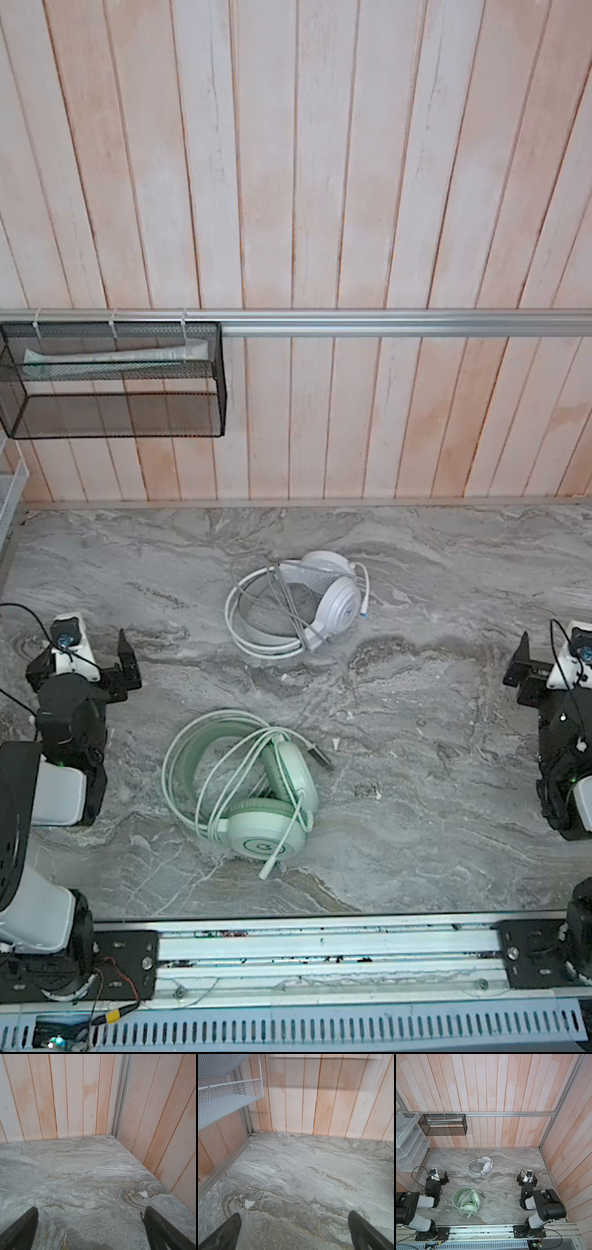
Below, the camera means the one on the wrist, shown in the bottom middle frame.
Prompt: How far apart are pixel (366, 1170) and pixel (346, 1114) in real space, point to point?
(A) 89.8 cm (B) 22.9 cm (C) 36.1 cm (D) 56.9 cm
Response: (B)

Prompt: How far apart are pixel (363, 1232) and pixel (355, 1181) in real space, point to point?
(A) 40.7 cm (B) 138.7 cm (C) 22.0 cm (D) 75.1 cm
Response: (C)

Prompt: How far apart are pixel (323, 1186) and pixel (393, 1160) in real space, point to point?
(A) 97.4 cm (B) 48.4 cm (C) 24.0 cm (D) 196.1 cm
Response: (C)

